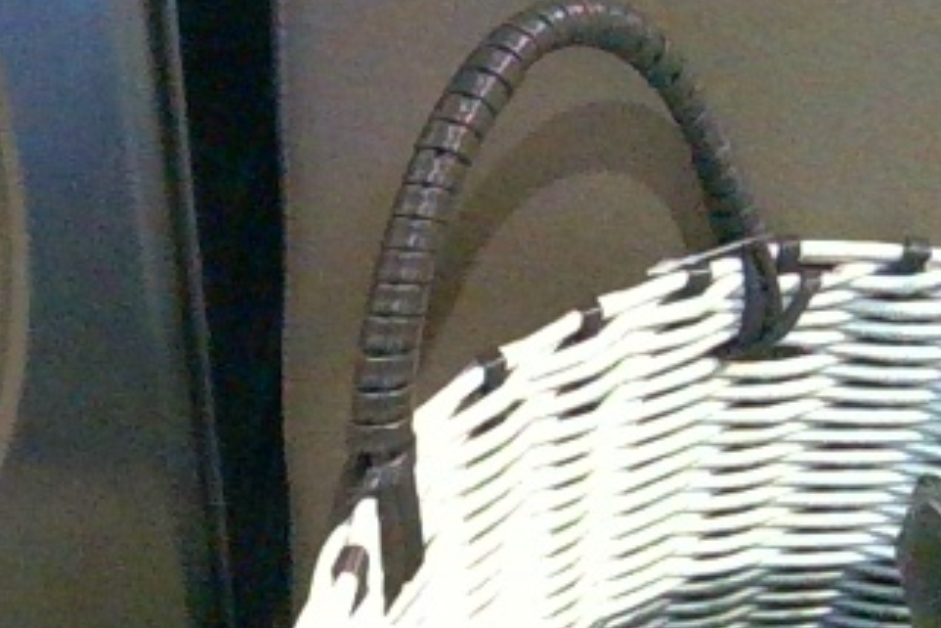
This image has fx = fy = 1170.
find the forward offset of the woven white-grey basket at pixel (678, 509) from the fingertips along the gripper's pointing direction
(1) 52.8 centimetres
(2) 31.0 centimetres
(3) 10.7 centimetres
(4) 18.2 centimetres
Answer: 4
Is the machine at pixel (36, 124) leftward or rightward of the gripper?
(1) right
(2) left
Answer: 2
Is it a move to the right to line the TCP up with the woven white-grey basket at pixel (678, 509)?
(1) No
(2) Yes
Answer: 2
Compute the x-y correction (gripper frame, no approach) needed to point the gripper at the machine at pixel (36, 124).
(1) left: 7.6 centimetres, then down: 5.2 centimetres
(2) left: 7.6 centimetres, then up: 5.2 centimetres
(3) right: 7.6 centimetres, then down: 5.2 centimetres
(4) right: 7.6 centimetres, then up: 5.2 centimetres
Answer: 1
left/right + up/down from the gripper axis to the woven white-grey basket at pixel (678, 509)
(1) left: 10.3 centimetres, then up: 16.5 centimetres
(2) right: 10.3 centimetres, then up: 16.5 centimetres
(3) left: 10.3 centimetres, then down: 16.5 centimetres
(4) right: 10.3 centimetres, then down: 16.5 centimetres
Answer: 4
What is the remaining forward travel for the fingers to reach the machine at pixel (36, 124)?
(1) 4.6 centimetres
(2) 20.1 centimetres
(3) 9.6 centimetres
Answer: 2
